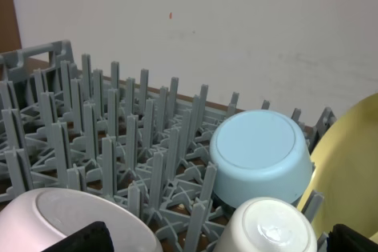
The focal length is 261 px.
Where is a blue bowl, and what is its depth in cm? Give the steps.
Location: (259, 157)
Endpoints: (214, 163), (308, 152)
Size in pixels = √((308 - 214)² + (163 - 152)²) = 95 px
Actual size ≈ 9.3 cm
Depth = focal length × actual size / size in pixels = 261 × 9.3 / 95 = 25.6 cm
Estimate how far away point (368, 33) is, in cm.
51.2
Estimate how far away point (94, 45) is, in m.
0.592
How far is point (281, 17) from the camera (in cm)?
52.0
